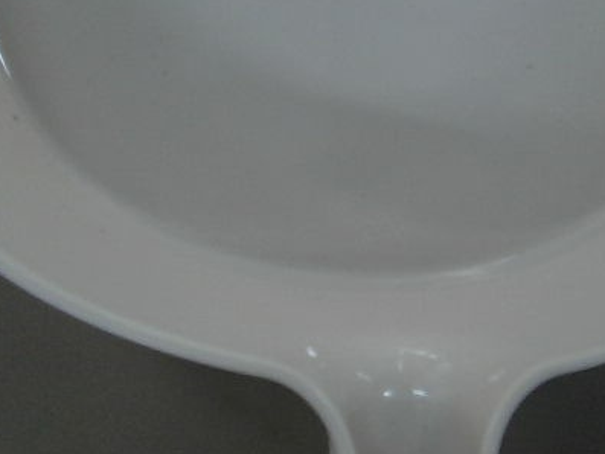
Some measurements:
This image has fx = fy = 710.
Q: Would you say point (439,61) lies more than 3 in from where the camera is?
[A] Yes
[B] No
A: A
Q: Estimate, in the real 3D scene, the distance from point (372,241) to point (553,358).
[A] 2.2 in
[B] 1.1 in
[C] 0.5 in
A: A
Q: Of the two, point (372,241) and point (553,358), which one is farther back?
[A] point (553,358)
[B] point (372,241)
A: B
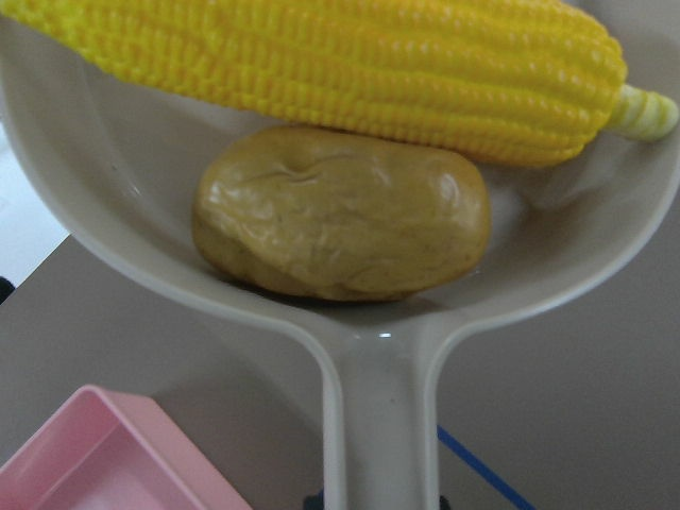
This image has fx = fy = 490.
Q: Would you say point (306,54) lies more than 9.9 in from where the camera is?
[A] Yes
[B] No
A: B
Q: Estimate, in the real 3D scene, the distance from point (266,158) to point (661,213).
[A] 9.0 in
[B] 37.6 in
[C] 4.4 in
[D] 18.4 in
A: C
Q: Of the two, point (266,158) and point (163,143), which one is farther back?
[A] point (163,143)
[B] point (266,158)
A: A
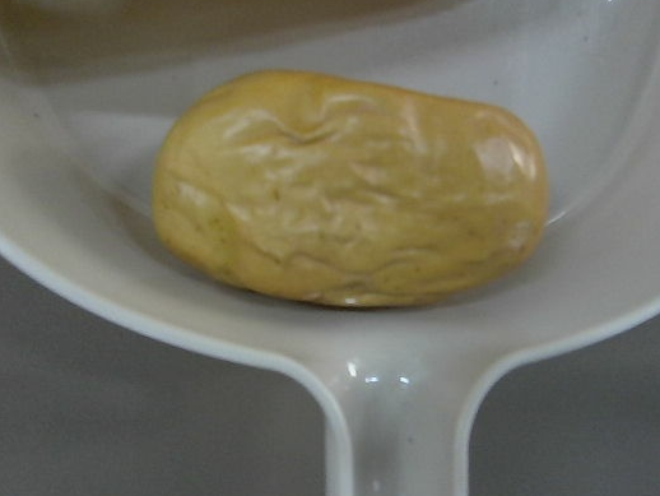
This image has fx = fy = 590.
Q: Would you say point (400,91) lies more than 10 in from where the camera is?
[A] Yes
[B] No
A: B
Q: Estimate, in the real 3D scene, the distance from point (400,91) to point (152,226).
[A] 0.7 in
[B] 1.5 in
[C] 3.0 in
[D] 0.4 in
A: C
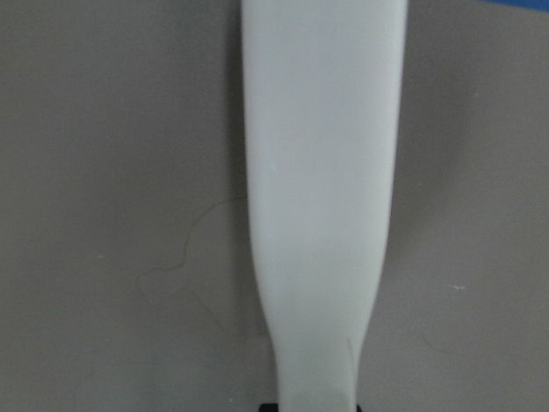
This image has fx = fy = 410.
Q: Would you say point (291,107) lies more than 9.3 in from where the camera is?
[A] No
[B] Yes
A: A
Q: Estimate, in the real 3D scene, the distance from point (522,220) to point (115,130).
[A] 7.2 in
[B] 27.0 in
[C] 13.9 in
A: A
